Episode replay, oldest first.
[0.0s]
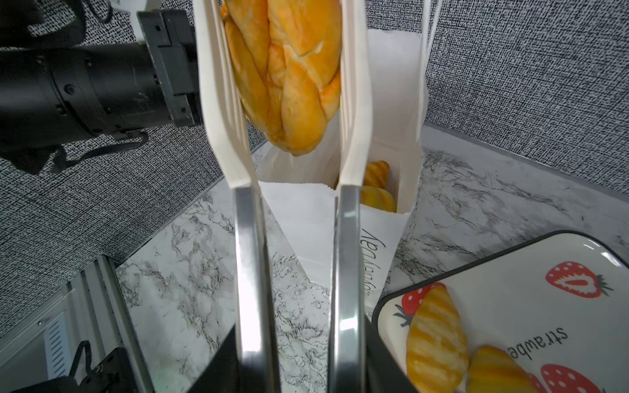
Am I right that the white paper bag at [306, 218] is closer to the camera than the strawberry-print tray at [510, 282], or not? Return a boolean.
true
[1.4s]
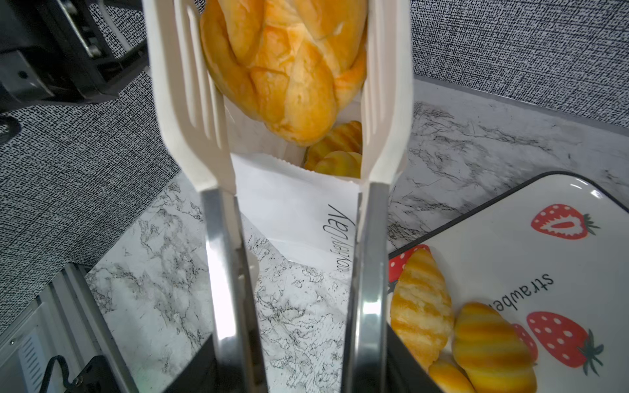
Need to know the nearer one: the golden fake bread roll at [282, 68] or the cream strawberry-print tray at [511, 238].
golden fake bread roll
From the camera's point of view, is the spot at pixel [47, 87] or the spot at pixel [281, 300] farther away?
spot at pixel [281, 300]
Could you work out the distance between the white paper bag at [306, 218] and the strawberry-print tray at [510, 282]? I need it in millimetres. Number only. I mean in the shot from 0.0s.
343
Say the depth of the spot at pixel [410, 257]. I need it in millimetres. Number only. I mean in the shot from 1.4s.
300
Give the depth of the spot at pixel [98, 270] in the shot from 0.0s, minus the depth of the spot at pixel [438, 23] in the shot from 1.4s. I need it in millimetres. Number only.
72
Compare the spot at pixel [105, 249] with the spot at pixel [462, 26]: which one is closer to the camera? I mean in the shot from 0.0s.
spot at pixel [462, 26]
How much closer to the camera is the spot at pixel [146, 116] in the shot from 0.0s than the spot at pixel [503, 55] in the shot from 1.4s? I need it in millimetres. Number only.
229
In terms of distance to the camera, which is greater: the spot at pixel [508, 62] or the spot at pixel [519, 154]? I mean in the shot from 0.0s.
spot at pixel [519, 154]
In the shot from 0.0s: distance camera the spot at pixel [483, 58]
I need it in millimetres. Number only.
412
